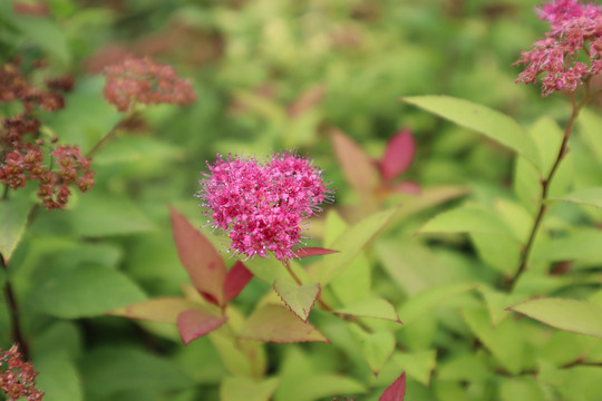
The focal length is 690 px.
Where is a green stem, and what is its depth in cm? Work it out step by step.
Location: (546, 186)
Opposite edges: (511, 289), (586, 86)
Size in pixels = sqrt((586 - 511)^2 + (289 - 86)^2) = 216 px
Physical size: about 7.8 cm
Depth = focal length * physical size / size in pixels = 690 * 7.8 / 216 = 24.9 cm
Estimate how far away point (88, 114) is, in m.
0.33
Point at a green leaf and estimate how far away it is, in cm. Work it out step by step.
Location: (481, 123)
Opposite edges: (401, 98), (540, 157)
Size in pixels = sqrt((540 - 401)^2 + (157 - 98)^2) = 151 px
Physical size: about 5.2 cm
Depth = focal length * physical size / size in pixels = 690 * 5.2 / 151 = 23.8 cm
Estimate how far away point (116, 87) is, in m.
0.26
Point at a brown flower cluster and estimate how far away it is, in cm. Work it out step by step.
Location: (145, 84)
Opposite edges: (107, 80), (193, 90)
Size in pixels = sqrt((193 - 107)^2 + (90 - 80)^2) = 87 px
Physical size: about 3.4 cm
Depth = focal length * physical size / size in pixels = 690 * 3.4 / 87 = 27.0 cm
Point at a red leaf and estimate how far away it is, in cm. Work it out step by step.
Location: (198, 260)
Opposite edges: (172, 207), (223, 304)
Size in pixels = sqrt((223 - 172)^2 + (304 - 207)^2) = 110 px
Physical size: about 3.8 cm
Depth = focal length * physical size / size in pixels = 690 * 3.8 / 110 = 23.8 cm
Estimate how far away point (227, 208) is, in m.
0.21
